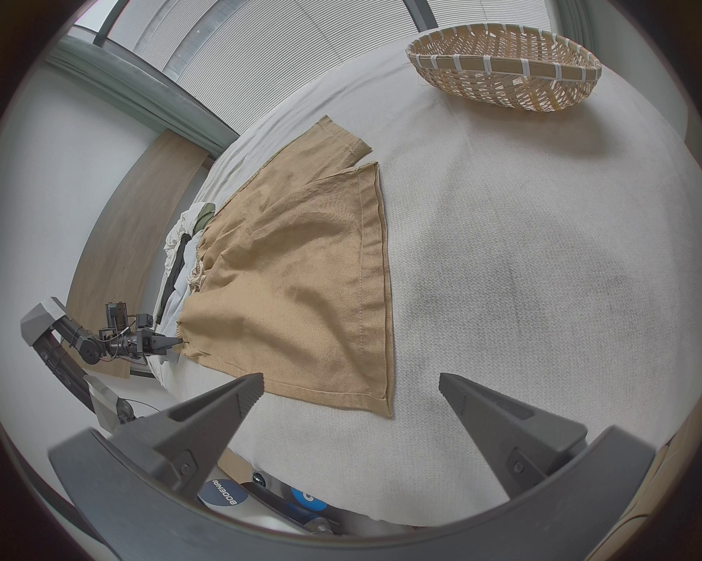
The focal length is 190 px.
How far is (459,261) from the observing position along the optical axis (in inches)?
5.00

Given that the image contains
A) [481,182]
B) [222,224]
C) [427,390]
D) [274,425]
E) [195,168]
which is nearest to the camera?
[427,390]

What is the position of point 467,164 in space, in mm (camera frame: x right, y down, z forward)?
(111, -110, 144)

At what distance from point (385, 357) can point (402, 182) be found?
16.4cm

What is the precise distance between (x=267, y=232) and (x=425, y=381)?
240 millimetres

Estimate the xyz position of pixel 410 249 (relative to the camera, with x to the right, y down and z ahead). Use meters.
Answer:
(0.049, -0.025, 0.149)

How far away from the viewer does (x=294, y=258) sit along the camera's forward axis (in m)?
0.225

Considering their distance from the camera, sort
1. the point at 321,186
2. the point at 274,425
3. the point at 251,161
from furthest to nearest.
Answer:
1. the point at 251,161
2. the point at 321,186
3. the point at 274,425

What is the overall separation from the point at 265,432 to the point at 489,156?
1.214 ft

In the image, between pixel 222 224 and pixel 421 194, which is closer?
pixel 421 194

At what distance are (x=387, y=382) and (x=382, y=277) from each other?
0.081 m

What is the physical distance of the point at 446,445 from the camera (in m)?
0.094

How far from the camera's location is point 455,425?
0.097 meters

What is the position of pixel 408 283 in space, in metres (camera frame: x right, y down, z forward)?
(0.045, 0.002, 0.142)

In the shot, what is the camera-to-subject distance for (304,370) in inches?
6.65

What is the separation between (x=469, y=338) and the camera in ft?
0.361

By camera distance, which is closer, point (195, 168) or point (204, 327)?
point (204, 327)

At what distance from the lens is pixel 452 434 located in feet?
0.314

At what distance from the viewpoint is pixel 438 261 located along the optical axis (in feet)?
0.442

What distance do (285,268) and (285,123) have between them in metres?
0.553

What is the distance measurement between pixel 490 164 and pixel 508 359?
165mm

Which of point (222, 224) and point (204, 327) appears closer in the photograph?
point (204, 327)

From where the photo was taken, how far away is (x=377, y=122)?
0.240m
